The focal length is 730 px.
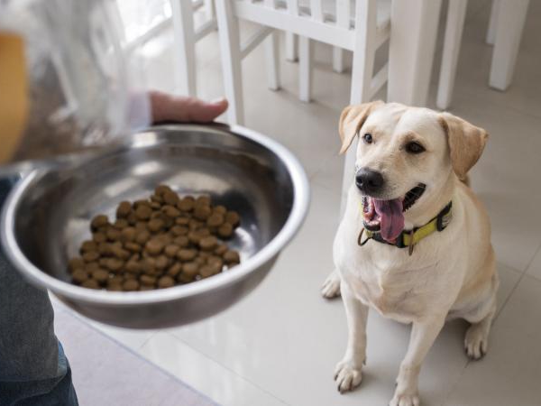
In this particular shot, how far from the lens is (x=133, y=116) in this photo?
0.68 m

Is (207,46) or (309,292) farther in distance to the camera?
(207,46)

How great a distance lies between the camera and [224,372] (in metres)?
1.70

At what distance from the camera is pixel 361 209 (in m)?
1.40

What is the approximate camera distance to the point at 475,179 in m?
2.11

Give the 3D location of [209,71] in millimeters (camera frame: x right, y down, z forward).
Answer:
(-214, -461, 2561)

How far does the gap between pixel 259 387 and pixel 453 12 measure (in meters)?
1.21

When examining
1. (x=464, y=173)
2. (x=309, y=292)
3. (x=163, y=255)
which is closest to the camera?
(x=163, y=255)

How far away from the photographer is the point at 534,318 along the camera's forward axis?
1.78 metres

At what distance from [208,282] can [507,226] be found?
1.41m

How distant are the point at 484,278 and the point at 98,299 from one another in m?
1.04

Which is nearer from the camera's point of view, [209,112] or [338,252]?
[209,112]

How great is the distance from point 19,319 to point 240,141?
1.40ft

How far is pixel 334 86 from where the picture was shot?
247 cm

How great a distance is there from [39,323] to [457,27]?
61.0 inches

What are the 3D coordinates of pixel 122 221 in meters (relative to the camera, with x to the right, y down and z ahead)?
(-0.20, 0.03, 1.00)

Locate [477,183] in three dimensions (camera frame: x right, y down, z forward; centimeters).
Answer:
(59, -6, 209)

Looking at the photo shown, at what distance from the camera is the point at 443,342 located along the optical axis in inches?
68.5

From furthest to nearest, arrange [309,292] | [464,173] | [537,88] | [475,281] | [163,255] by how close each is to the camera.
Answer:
[537,88] → [309,292] → [475,281] → [464,173] → [163,255]

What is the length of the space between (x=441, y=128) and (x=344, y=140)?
0.66 ft

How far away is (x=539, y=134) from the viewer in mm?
2246

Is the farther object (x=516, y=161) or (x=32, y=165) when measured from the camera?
(x=516, y=161)

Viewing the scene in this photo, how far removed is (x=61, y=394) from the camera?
4.03ft
